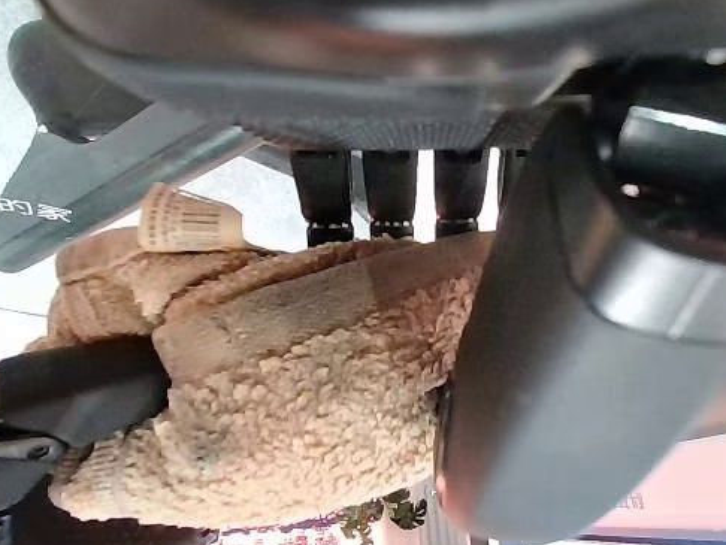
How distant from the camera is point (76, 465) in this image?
0.419ft

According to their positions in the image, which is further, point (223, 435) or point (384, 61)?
point (223, 435)

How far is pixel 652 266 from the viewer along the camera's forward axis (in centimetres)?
4.1

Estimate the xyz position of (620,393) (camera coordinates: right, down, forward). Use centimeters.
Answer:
(3.5, 1.6, 5.8)

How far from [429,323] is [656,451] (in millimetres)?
52

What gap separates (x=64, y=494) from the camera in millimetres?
126

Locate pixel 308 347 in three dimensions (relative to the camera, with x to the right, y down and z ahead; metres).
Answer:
(-0.012, 0.017, 0.106)

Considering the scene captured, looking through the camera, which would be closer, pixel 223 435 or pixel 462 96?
pixel 462 96

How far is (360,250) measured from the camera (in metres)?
0.121

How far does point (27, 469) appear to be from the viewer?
0.128 meters

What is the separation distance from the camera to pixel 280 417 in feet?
0.345

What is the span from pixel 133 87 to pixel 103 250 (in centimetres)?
8.4

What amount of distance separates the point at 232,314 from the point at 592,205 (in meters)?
0.091

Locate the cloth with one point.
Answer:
(286, 390)

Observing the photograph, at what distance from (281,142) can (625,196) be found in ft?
0.215

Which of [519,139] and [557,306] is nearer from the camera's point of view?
[557,306]

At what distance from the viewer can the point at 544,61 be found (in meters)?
0.054

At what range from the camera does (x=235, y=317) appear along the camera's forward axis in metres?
0.114
